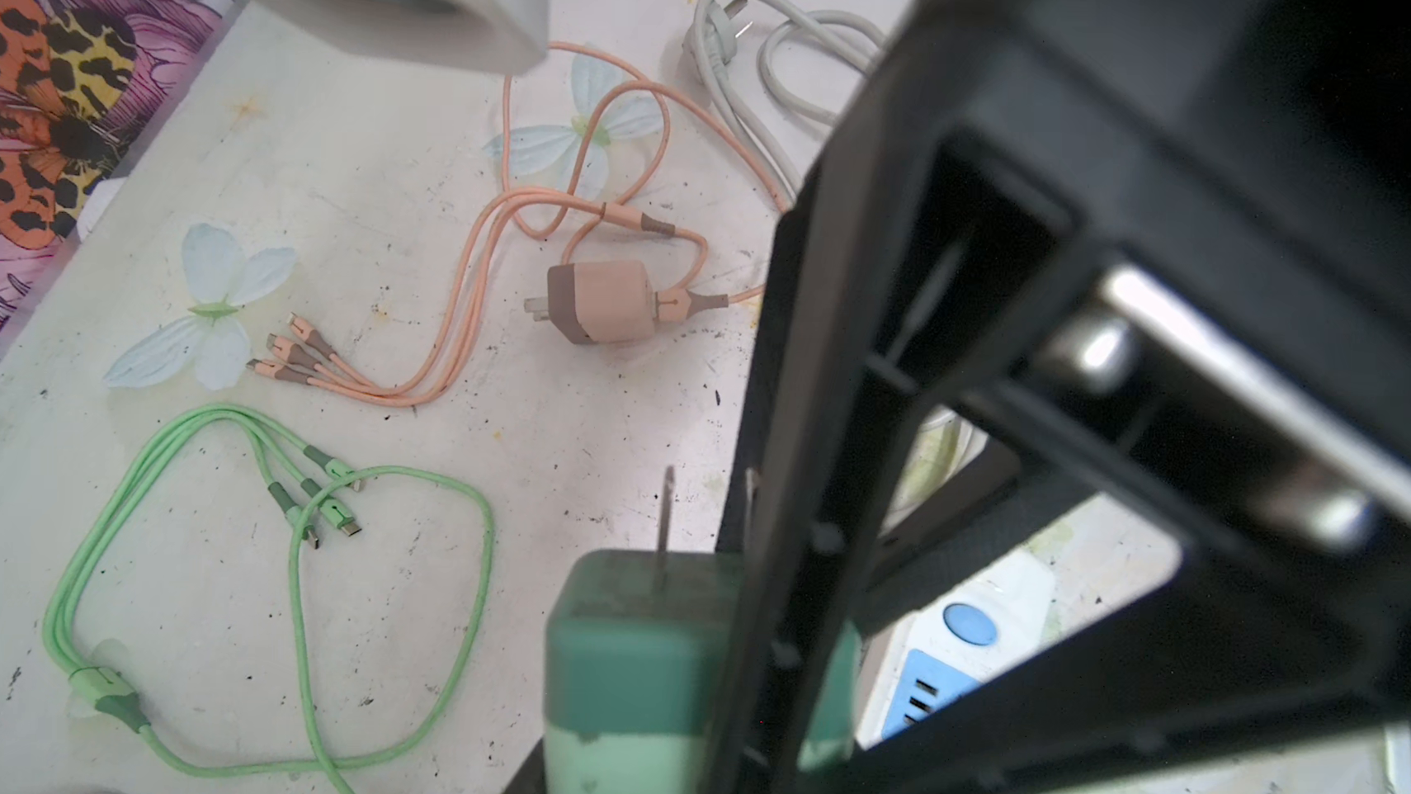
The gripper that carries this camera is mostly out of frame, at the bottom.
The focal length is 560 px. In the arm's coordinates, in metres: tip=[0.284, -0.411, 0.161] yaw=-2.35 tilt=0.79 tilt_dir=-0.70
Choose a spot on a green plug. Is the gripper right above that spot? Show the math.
Green plug: at (637, 686)
Going straight down, the gripper lands at: (700, 767)
Error right in the image ~ -0.005 m
Error up in the image ~ 0.015 m
Image right, in the arm's axes = (cos(yaw), sin(yaw)) = (cos(-2.35), sin(-2.35)) = (-0.703, -0.711)
Image up, in the arm's axes = (-sin(yaw), cos(yaw)) = (0.711, -0.703)
Move = error right * image right + error up * image up = -0.005 * (-0.703, -0.711) + 0.015 * (0.711, -0.703) = (0.014, -0.007) m
New position = tip + move = (0.284, -0.411) + (0.014, -0.007) = (0.298, -0.418) m
Distance to move = sqrt(0.014**2 + (-0.007)**2) = 0.016 m
Lined up (within 0.02 m)? 0.016 < 0.02, so yes
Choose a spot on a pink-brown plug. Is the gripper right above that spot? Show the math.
Pink-brown plug: at (606, 304)
Going straight down, the gripper lands at: (700, 767)
Error right in the image ~ -0.051 m
Error up in the image ~ 0.160 m
Image right, in the arm's axes = (cos(yaw), sin(yaw)) = (cos(-2.35), sin(-2.35)) = (-0.703, -0.711)
Image up, in the arm's axes = (-sin(yaw), cos(yaw)) = (0.711, -0.703)
Move = error right * image right + error up * image up = -0.051 * (-0.703, -0.711) + 0.160 * (0.711, -0.703) = (0.150, -0.076) m
New position = tip + move = (0.284, -0.411) + (0.150, -0.076) = (0.434, -0.487) m
Distance to move = sqrt(0.150**2 + (-0.076)**2) = 0.168 m
Lined up (within 0.02 m)? 0.168 >= 0.02, so no
